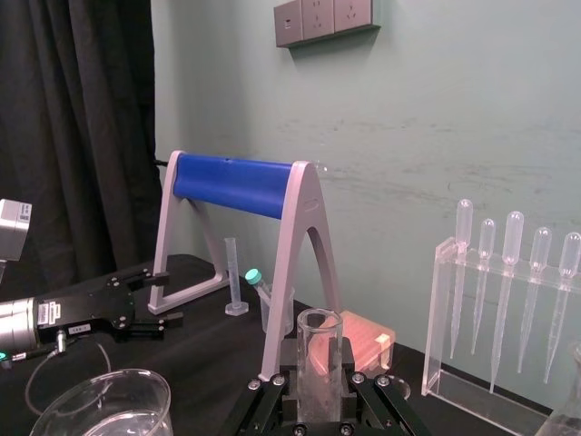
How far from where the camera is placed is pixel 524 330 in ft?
1.17

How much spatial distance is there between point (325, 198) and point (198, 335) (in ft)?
1.54

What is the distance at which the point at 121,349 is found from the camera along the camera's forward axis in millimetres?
535

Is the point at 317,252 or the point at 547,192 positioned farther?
the point at 547,192

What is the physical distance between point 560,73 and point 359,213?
0.44 meters

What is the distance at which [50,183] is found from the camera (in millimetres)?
1000

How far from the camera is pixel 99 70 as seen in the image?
825mm

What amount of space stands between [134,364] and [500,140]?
0.67 meters

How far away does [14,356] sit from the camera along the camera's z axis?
0.39 meters

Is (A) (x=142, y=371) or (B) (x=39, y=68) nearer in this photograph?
(A) (x=142, y=371)

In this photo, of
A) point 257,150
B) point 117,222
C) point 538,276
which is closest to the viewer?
point 538,276

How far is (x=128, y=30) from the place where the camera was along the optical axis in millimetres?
1010

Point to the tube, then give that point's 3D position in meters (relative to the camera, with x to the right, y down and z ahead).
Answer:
(320,359), at (0.011, 0.053, 0.140)

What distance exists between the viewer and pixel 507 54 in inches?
22.25

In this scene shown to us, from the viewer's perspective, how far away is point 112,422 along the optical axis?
0.994ft

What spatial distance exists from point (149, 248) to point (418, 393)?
780mm

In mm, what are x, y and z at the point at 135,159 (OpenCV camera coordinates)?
(-410, -167, 921)

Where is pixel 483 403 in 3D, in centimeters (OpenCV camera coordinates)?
(21.7, 20.6, 40.5)
